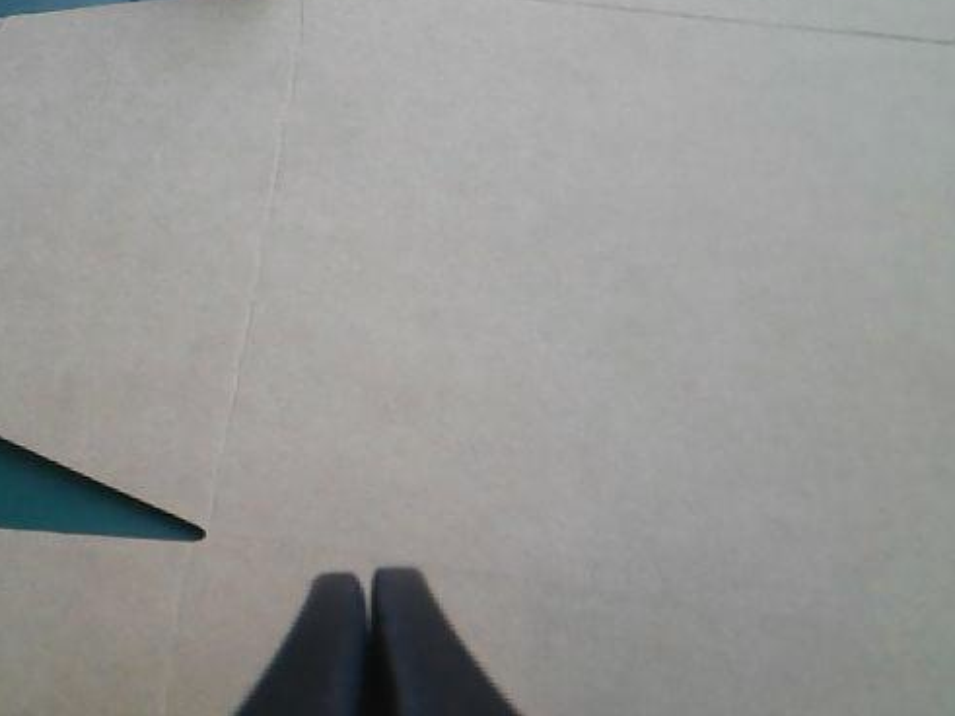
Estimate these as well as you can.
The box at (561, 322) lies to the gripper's right.
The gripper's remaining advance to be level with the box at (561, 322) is 14.2 centimetres.
